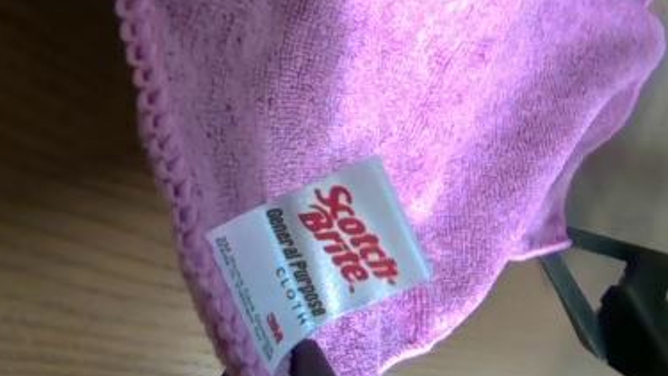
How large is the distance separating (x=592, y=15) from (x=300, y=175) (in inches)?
6.89

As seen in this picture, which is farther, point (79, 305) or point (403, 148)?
point (403, 148)

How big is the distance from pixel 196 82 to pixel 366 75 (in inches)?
2.02

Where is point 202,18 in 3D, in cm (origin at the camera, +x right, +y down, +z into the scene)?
(-2.4, -3.0, 10.0)

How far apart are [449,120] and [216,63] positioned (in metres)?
0.096

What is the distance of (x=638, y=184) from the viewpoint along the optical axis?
455mm

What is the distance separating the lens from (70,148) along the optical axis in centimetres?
10.0

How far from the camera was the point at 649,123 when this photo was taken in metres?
0.414

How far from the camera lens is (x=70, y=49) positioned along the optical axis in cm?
9.3

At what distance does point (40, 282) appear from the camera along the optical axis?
10.6 centimetres

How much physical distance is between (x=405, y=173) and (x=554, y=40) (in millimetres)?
98

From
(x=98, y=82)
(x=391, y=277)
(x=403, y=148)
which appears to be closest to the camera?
(x=98, y=82)

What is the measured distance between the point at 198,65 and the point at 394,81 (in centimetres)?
6.4

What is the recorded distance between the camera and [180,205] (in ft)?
0.240

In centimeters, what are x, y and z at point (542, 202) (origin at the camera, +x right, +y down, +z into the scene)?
(9.2, 0.6, 27.0)

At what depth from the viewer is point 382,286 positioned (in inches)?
4.68

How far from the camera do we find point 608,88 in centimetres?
26.7

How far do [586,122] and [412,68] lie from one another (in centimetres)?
13.5

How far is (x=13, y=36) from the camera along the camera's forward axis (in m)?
0.085

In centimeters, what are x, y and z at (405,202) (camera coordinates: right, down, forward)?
(2.1, 0.4, 18.1)

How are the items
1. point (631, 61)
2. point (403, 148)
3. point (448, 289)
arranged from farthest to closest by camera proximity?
point (631, 61), point (448, 289), point (403, 148)

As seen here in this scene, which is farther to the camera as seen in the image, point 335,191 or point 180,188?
point 335,191

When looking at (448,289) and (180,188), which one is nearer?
(180,188)
